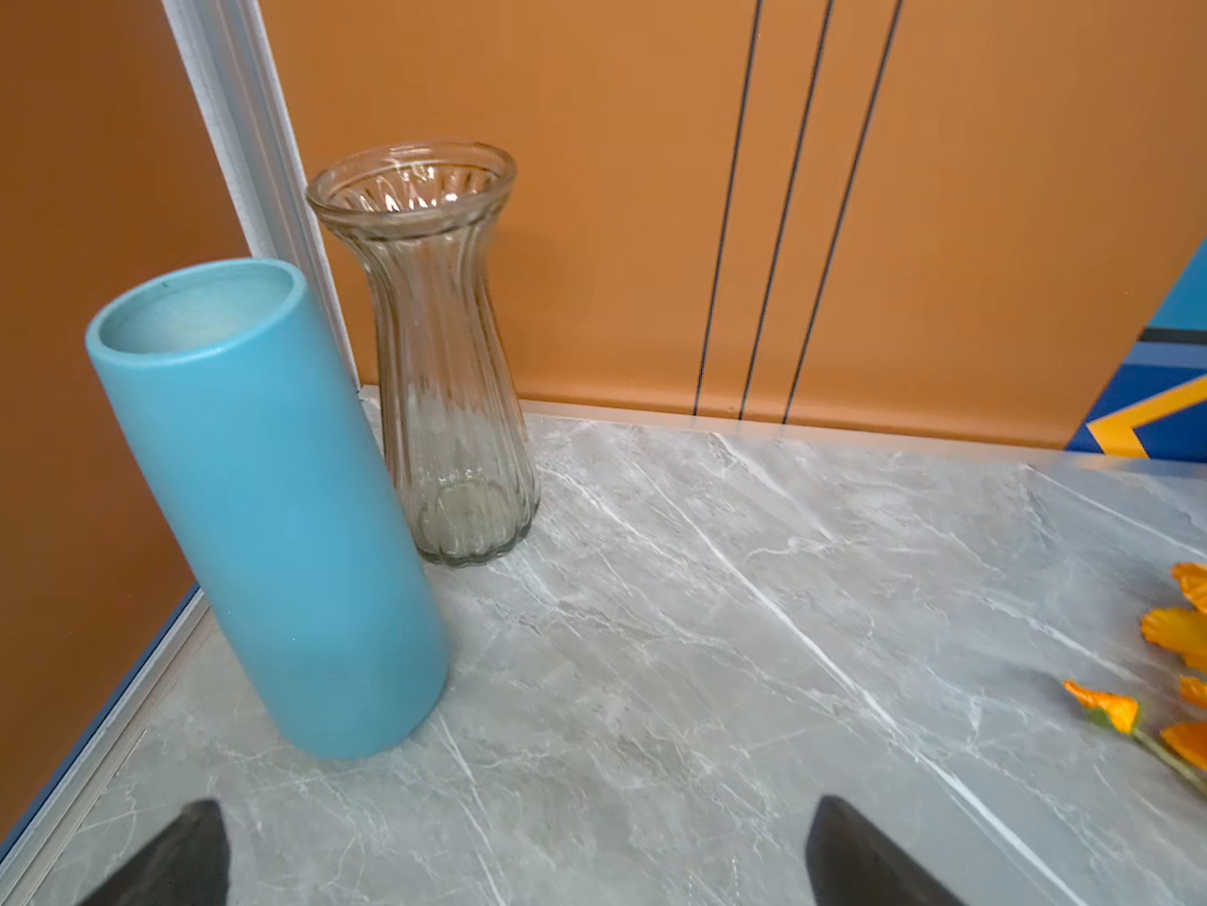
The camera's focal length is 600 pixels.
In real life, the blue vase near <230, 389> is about 21.9 cm long.
